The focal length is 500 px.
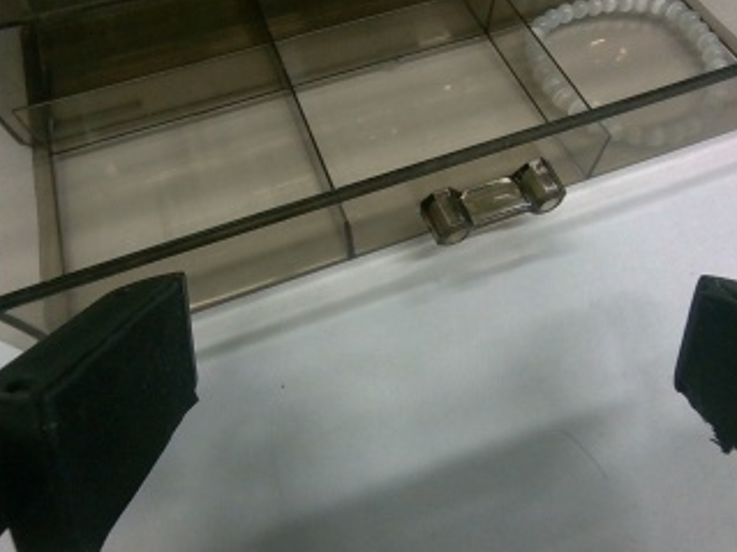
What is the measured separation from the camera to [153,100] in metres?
0.162

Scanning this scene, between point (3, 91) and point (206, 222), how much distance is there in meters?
0.065

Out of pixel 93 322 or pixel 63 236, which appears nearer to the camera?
pixel 93 322

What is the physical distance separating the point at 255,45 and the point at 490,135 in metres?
0.084

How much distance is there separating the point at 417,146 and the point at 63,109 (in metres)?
0.112

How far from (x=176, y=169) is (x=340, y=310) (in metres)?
0.069

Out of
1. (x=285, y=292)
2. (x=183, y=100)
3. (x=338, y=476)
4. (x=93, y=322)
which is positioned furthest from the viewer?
(x=183, y=100)

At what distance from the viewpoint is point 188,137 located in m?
0.158

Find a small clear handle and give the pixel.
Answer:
[493,202]

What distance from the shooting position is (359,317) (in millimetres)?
128

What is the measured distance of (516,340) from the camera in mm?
122

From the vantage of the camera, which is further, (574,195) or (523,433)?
(574,195)

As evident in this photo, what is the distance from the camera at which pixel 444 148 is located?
0.496 ft

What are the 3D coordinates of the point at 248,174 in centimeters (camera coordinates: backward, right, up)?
(-15.1, -3.6, 3.0)

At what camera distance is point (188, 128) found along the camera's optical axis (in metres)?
0.160

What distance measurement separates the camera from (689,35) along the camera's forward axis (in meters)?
0.169

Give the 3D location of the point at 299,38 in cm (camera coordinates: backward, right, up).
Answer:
(-16.6, -2.3, 7.9)

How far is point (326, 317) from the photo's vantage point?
0.421ft
